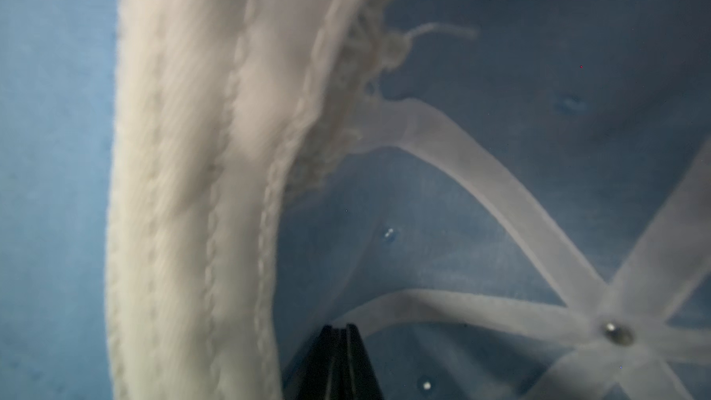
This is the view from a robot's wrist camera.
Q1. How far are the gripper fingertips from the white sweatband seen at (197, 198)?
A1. ~2.8 inches

